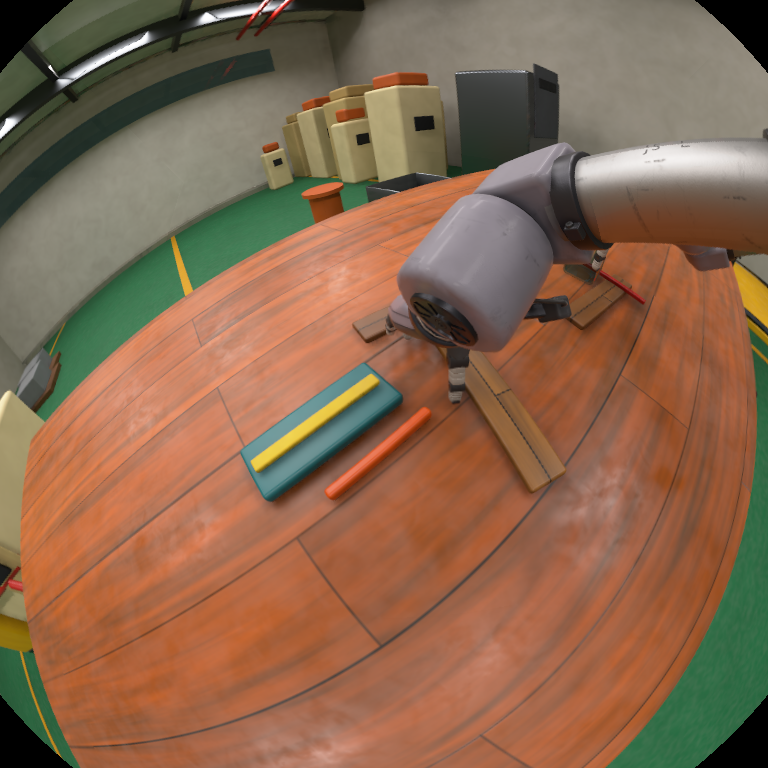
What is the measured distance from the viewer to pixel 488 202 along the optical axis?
128 mm

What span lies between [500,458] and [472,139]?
142.68 inches

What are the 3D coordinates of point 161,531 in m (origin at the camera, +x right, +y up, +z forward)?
(-0.292, -0.194, 0.280)

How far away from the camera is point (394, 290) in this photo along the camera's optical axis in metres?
0.509

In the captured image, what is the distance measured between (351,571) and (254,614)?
4.65 inches

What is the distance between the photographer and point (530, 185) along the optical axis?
11.3cm

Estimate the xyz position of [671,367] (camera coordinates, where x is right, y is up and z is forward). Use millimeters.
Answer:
(465, 27, 321)

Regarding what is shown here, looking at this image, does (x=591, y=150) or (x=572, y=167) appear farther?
(x=591, y=150)

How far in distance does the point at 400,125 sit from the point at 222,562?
4.357m

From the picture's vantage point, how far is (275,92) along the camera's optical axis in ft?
13.299

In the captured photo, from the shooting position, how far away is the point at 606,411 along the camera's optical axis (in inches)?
11.98

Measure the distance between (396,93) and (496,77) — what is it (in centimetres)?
137.6

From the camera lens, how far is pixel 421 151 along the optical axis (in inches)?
126.71

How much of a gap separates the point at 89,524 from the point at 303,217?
3.930 m

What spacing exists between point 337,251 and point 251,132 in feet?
23.227

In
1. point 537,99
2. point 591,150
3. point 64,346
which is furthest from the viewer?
point 64,346

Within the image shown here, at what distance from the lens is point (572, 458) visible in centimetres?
27.9

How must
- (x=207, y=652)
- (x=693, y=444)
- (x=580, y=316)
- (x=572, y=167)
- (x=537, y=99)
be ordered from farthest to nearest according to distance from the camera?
1. (x=537, y=99)
2. (x=580, y=316)
3. (x=693, y=444)
4. (x=207, y=652)
5. (x=572, y=167)

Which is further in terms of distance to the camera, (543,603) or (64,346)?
(64,346)

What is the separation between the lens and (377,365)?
403 millimetres

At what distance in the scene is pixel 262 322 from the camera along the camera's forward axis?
0.511 metres

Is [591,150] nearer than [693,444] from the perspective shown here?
No

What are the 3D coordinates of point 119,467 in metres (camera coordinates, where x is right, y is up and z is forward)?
(-0.448, -0.141, 0.349)
